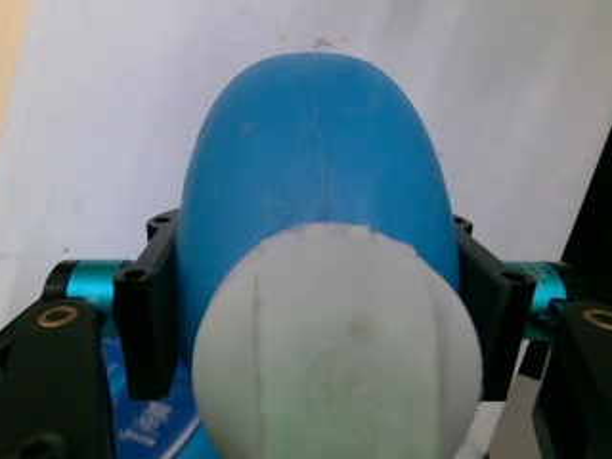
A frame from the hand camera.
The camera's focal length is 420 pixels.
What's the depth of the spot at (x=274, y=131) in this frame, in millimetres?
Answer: It's about 84 mm away.
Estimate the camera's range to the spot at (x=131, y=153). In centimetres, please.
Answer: Around 35.5 cm.
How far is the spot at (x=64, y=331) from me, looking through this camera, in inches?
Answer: Approximately 2.5 in.
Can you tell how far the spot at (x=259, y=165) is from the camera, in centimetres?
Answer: Approximately 8.1 cm.
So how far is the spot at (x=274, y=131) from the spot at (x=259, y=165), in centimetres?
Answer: Best guess: 0.8 cm.
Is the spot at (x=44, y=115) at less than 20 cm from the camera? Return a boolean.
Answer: false
